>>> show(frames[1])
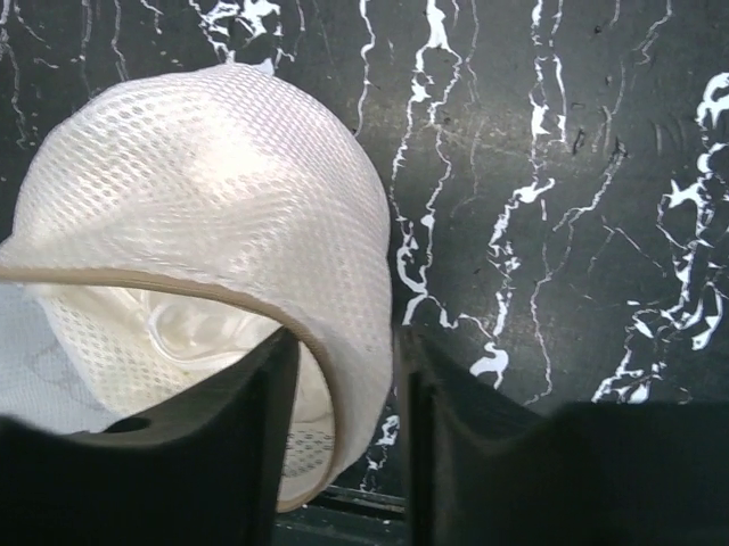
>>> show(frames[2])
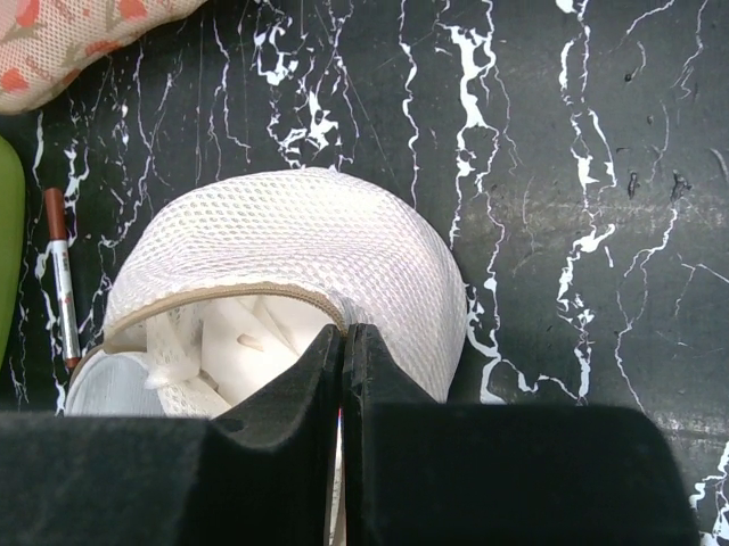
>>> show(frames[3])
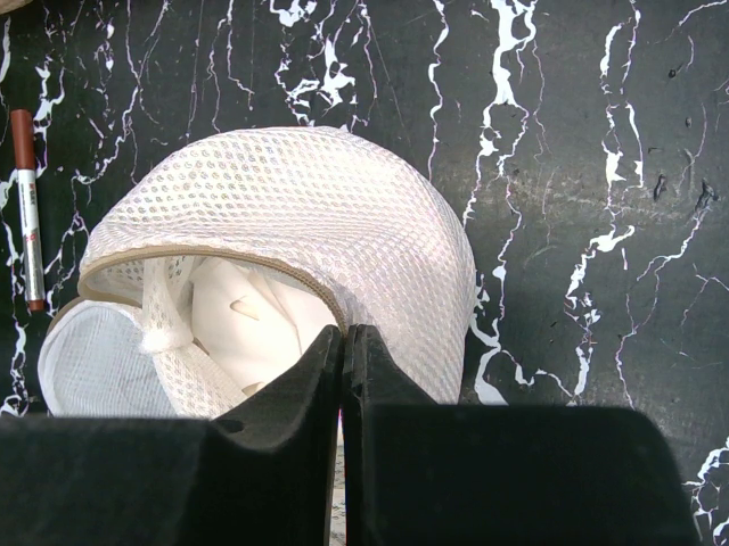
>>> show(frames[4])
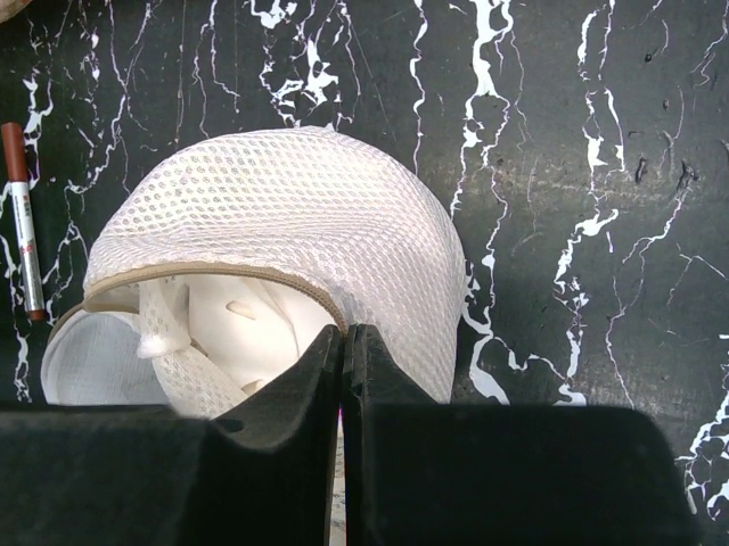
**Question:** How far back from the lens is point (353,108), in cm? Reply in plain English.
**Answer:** From the lens, point (353,108) is about 29.2 centimetres away.

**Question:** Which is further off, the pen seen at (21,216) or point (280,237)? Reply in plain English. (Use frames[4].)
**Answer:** Between point (280,237) and the pen seen at (21,216), the one that lies farther from the camera is the pen seen at (21,216).

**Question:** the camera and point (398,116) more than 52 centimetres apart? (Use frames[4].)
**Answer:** no

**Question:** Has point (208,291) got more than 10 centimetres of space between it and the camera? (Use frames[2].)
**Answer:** yes

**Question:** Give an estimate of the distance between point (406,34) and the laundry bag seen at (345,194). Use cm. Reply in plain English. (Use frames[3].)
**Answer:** In the real scene, point (406,34) and the laundry bag seen at (345,194) are separated by 11.9 centimetres, point to point.

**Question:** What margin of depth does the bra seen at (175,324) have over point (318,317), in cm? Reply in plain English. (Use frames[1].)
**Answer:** The camera's distance to the bra seen at (175,324) is greater than its distance to point (318,317) by 4.8 centimetres.

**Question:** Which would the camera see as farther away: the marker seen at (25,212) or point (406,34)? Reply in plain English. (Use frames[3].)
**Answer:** Given the marker seen at (25,212) and point (406,34), the farther one from the lens is the marker seen at (25,212).

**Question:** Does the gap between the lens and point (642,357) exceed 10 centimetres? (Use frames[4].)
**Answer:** yes

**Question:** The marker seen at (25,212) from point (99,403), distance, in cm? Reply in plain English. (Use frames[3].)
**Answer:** Measured in 3D, the distance from the marker seen at (25,212) to point (99,403) is 14.7 centimetres.

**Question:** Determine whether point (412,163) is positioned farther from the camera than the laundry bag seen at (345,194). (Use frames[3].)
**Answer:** yes

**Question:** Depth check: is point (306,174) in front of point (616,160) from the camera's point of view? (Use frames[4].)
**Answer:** yes

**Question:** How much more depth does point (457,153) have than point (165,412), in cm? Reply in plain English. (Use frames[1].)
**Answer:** The front-to-back separation from point (165,412) back to point (457,153) is 18.7 centimetres.

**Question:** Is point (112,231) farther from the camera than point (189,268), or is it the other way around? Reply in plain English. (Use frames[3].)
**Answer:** Checking point (112,231) against point (189,268), the farther from the camera turns out to be point (189,268).

